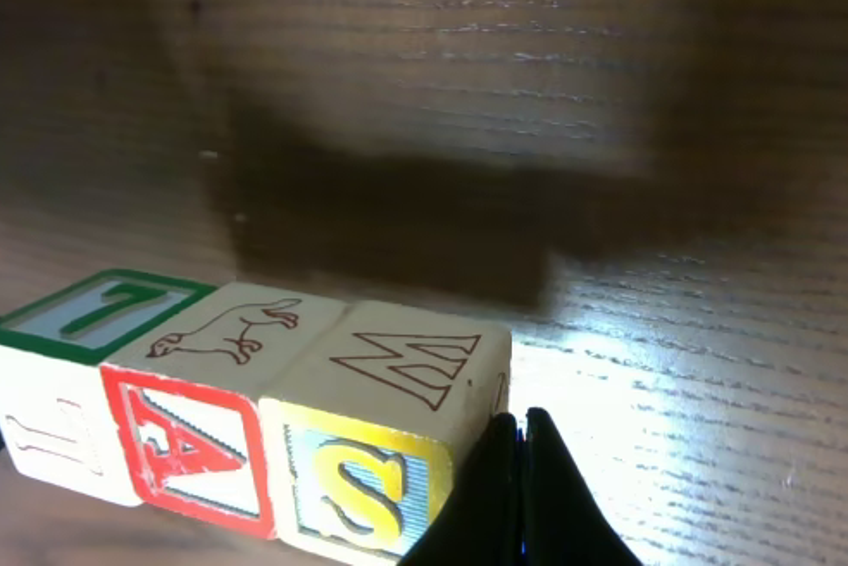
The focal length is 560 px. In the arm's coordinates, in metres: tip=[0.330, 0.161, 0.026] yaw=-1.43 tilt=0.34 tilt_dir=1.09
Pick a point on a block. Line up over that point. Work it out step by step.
Block: pixel (376, 411)
Going straight down, the gripper lands at: (552, 367)
Error right in the picture ≈ -0.014 m
Error up in the picture ≈ 0.016 m (as if seen from straight overhead; perspective puts the point's pixel below the landing spot)
Picture right, in the arm's axes = (cos(yaw), sin(yaw)) = (cos(-1.43), sin(-1.43)) = (0.140, -0.990)
Picture up, in the arm's axes = (-sin(yaw), cos(yaw)) = (0.990, 0.140)
Move = error right × picture right + error up × picture up = -0.014 × (0.140, -0.990) + 0.016 × (0.990, 0.140) = (0.014, 0.016) m
Goal = tip + move = (0.330, 0.161) + (0.014, 0.016) = (0.344, 0.177) m
Distance to move = √(0.014² + 0.016²) = 0.021 m
Lined up already (within 0.02 m)? 0.021 ≥ 0.02, so no
